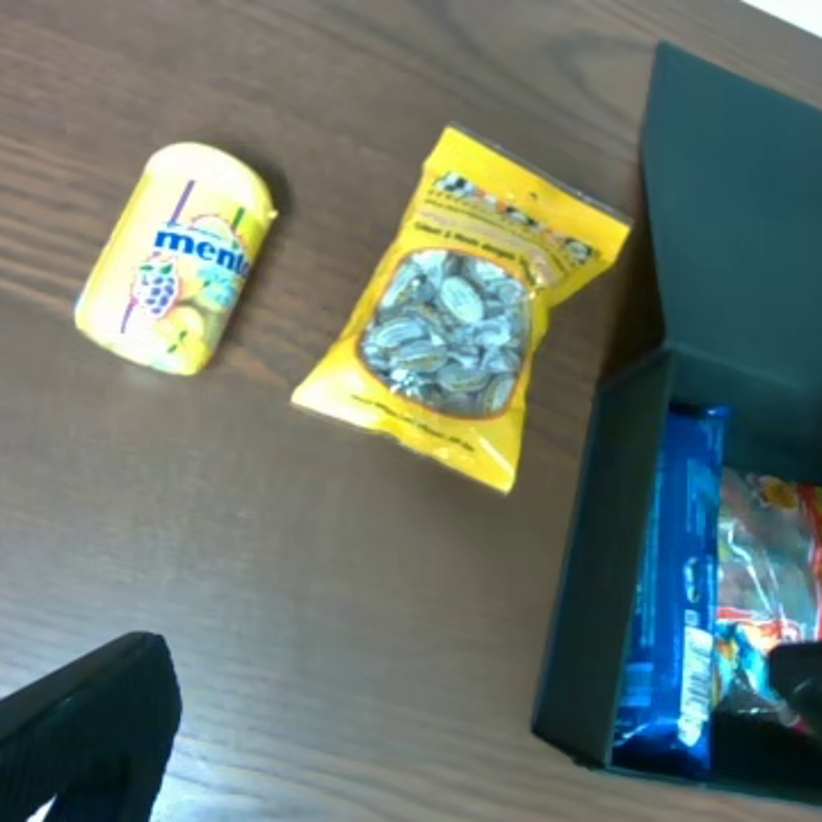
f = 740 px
Tell me how long the small yellow can at pixel (167, 277) is, end to end. Measure in centimetres. Leave out the unit. Answer: 9.7
Is it the yellow snack packet at pixel (508, 240) or the small yellow can at pixel (167, 277) that's farther from the camera? Answer: yellow snack packet
